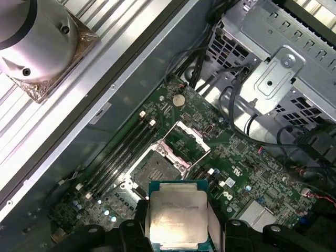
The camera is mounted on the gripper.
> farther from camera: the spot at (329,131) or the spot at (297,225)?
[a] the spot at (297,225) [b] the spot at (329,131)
a
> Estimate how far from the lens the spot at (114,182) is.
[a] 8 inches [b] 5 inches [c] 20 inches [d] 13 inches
d
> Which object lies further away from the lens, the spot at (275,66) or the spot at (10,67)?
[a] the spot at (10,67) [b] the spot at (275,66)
a
